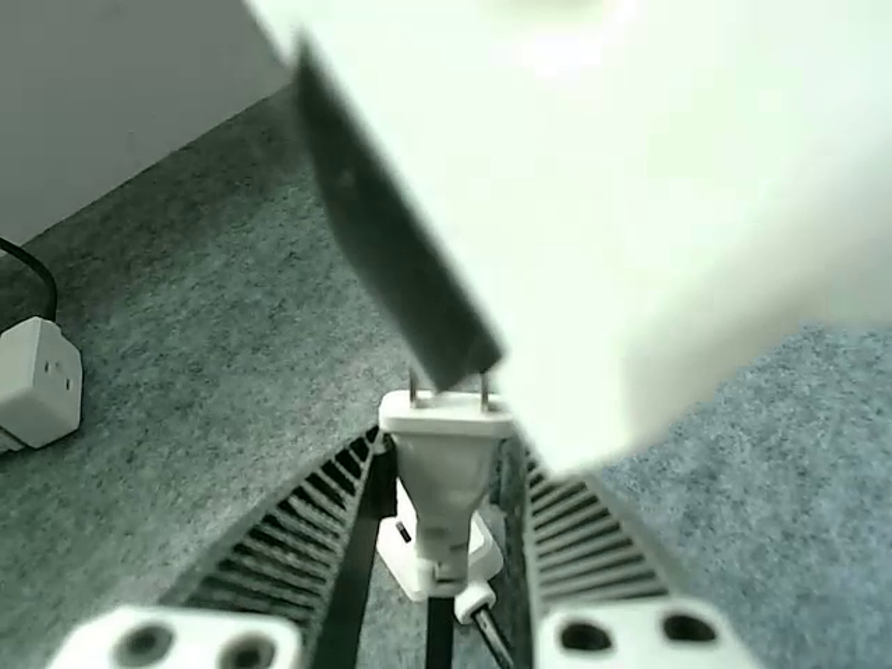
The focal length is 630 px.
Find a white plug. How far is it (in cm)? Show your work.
Pixel: (42, 372)
Edge pixels: (41, 318), (41, 446)
Size in the image = 446 - 318 = 128 px
Actual size ≈ 5.3 cm
Depth = focal length * actual size / size in the image = 630 * 5.3 / 128 = 26.1 cm
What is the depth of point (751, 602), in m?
0.168
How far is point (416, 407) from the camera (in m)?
0.118
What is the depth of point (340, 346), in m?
0.260
